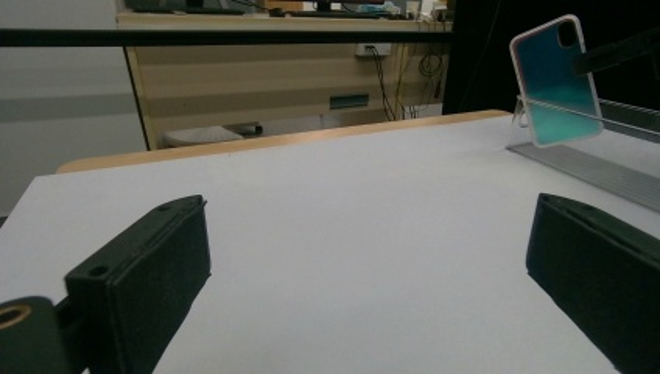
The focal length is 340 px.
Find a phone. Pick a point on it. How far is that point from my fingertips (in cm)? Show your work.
Where the fingertips would meet: at (359, 209), depth ≈ 11.4 cm
Phone: at (558, 92), depth ≈ 40.4 cm
Ahead = object depth - fingertip depth = 40.4 - 11.4 = 29.0 cm
Right of the fingertips ≈ 26.5 cm
Down from the fingertips ≈ -12.1 cm
Total distance = √(ahead² + right² + down²) = √(29.0² + 26.5² + (-12.1)²) = 41.1 cm
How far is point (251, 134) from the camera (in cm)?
210.3
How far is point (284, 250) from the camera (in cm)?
26.0
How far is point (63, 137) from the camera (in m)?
1.163
